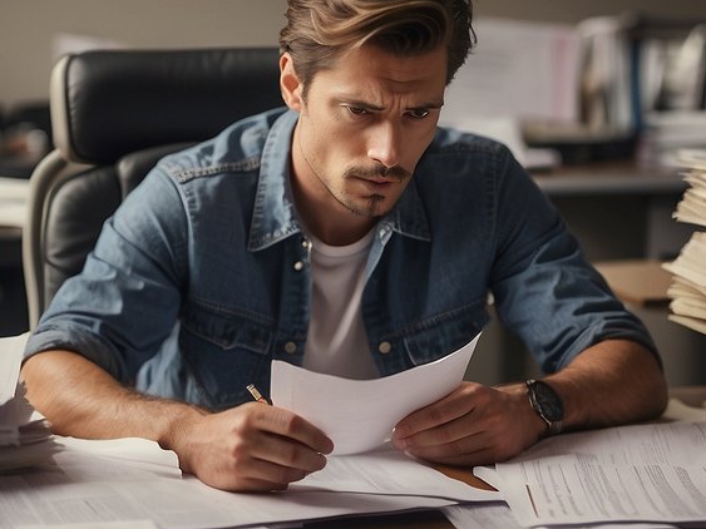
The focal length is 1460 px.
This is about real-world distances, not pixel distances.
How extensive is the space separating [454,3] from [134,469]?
667 millimetres

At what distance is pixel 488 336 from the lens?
117 inches

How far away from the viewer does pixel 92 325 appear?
1574 mm

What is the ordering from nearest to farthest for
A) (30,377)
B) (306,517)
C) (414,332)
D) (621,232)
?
1. (306,517)
2. (30,377)
3. (414,332)
4. (621,232)

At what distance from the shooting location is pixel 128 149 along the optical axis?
1931 mm

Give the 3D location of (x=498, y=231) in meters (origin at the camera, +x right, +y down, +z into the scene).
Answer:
(0.18, -0.04, 1.78)

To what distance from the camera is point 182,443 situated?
1.31 meters

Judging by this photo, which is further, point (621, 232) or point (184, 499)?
point (621, 232)

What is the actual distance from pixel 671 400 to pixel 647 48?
6.55 feet

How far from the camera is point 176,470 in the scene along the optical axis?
4.28 ft

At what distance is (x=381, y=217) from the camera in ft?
5.75

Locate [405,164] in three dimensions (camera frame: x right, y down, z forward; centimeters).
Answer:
(6, -11, 159)

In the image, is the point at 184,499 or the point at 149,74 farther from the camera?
the point at 149,74

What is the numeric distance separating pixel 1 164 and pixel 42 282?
117 cm

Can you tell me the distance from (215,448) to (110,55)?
83cm

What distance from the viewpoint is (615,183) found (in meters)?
3.05

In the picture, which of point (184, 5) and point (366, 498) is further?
point (184, 5)

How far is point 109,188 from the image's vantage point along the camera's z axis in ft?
6.22

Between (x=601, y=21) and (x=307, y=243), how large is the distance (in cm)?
211

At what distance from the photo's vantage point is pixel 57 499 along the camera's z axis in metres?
1.20

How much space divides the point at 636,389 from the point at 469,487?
33cm

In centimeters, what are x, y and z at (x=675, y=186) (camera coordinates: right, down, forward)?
(68, -17, 308)

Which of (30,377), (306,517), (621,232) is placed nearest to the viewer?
(306,517)
